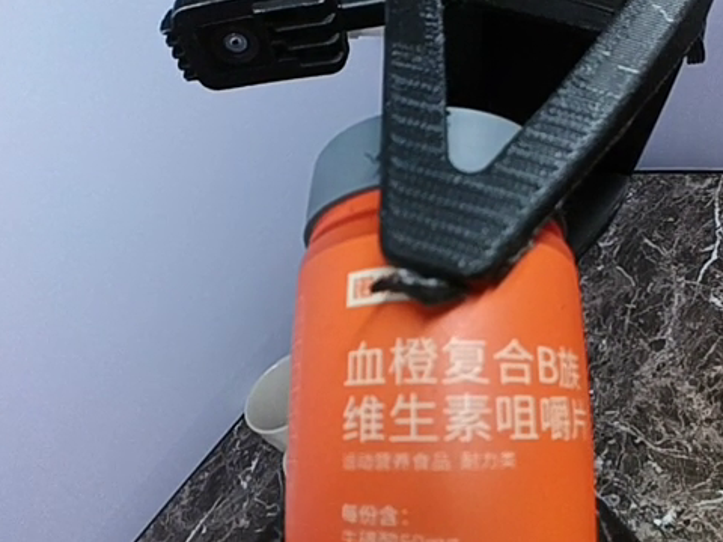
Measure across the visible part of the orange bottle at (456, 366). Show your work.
Real span ≈ 4.6 cm
Edges: (292, 366), (585, 366)
Span in the image = 585 − 292 = 293 px
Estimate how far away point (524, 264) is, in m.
0.074
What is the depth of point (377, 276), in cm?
7.2
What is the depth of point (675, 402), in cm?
40.1
